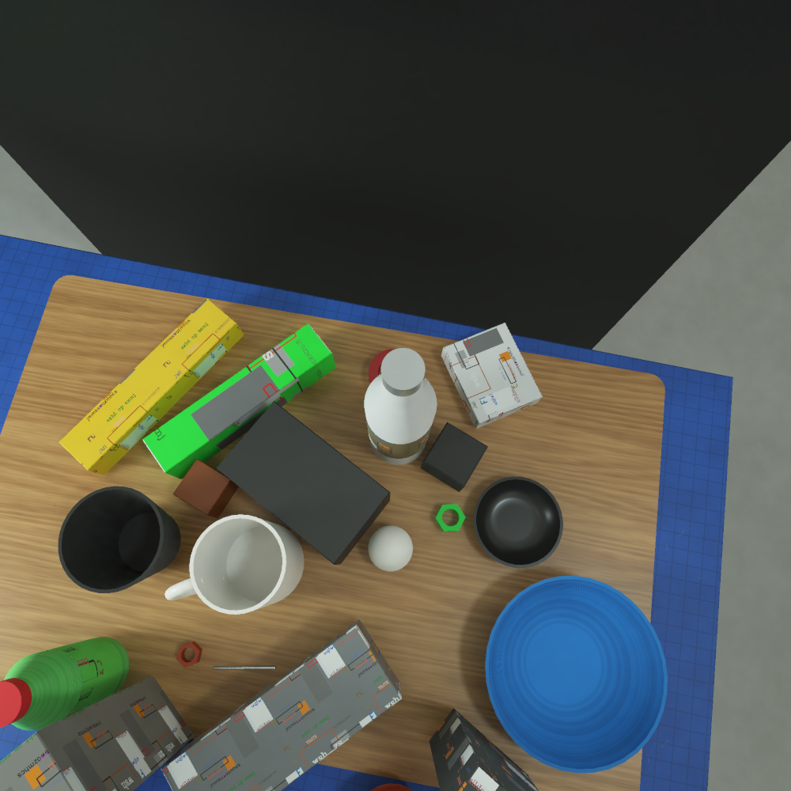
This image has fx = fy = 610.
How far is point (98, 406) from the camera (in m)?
0.61
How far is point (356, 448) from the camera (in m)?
0.63
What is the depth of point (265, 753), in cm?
49.8
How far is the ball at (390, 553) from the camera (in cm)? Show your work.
Real size: about 4.1 cm
Edge pixels: (390, 525), (390, 570)
Size in the image = 570 - 525 = 45 px
Depth = focal length * real size / size in the image = 610 * 4.1 / 45 = 55.6 cm
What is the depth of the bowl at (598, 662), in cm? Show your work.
Real size: about 16.0 cm
Edge pixels: (496, 714), (656, 634)
Size in the image = sqrt((656 - 496)^2 + (714 - 634)^2) = 179 px
Depth = focal length * real size / size in the image = 610 * 16.0 / 179 = 54.5 cm
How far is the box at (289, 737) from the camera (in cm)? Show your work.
Real size: about 7.1 cm
Edge pixels: (258, 694), (311, 766)
Size in the image = sqrt((311 - 258)^2 + (766 - 694)^2) = 89 px
Depth = focal length * real size / size in the image = 610 * 7.1 / 89 = 48.7 cm
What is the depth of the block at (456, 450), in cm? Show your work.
Real size: about 5.1 cm
Edge pixels: (440, 479), (467, 434)
Size in the image = sqrt((467 - 440)^2 + (479 - 434)^2) = 52 px
Depth = focal length * real size / size in the image = 610 * 5.1 / 52 = 59.8 cm
